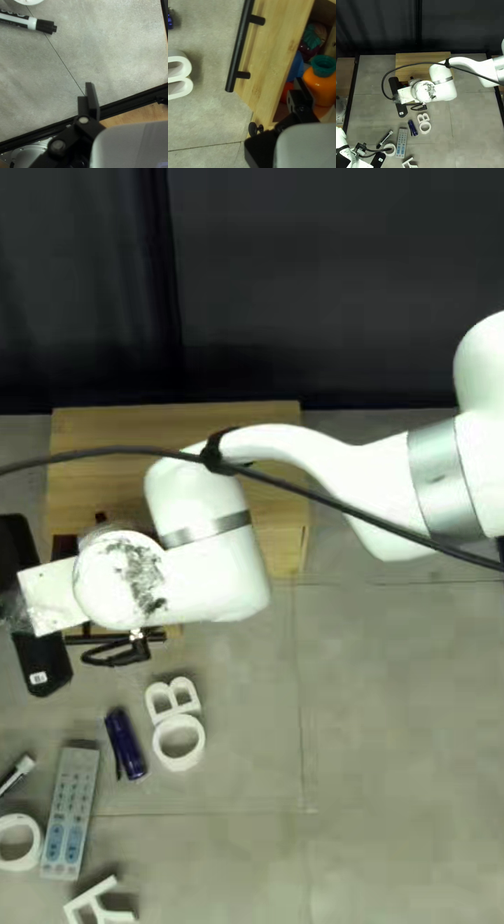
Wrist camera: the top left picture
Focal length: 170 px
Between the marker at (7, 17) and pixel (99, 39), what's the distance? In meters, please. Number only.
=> 0.127
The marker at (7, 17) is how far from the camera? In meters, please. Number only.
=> 0.207
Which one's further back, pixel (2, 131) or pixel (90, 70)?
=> pixel (2, 131)
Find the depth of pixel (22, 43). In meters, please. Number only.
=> 0.242
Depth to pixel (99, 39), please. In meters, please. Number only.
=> 0.250
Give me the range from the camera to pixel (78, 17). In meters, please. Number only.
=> 0.230
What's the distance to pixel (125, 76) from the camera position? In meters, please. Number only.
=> 0.292
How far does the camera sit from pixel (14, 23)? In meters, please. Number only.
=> 0.211
